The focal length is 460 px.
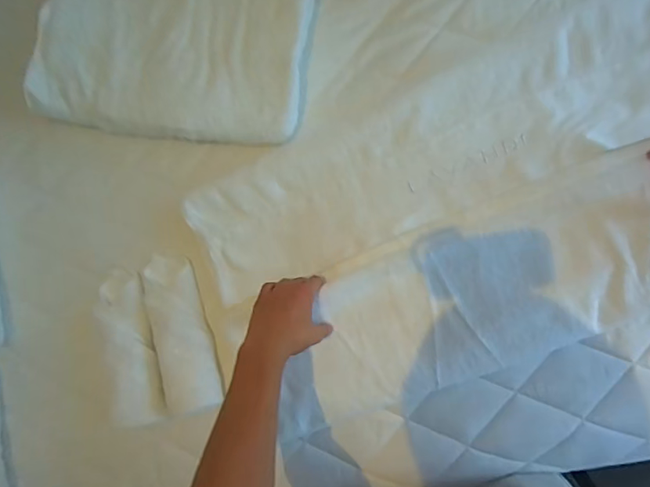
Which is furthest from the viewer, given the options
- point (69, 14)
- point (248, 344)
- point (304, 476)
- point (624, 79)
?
point (69, 14)

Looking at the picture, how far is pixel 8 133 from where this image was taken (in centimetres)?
80.3

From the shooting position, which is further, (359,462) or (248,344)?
(359,462)

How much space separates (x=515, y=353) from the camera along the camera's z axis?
56.1cm

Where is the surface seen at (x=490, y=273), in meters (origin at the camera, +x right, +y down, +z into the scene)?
(0.209, 0.037, 0.563)

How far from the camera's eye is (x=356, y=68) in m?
0.659

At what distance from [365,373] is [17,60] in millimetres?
785

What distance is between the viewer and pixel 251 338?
20.13 inches

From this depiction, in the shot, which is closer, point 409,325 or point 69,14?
point 409,325

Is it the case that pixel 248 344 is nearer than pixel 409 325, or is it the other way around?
pixel 248 344

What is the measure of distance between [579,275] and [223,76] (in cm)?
53.2

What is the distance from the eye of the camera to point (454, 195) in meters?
0.593

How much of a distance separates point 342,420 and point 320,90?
1.496 ft

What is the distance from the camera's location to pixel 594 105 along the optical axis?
551 millimetres

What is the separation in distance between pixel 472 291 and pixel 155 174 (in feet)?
1.684

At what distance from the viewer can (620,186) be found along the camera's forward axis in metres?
0.543

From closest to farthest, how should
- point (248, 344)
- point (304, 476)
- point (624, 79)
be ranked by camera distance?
point (248, 344)
point (624, 79)
point (304, 476)

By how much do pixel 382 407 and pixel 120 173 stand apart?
1.771 feet

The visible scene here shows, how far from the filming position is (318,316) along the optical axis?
2.011ft

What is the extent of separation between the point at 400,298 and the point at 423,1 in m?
0.420

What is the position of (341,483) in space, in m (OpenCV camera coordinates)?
(0.025, 0.322, 0.625)

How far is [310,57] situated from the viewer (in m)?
0.669

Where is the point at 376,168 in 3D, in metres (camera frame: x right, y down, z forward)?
(0.071, -0.101, 0.612)
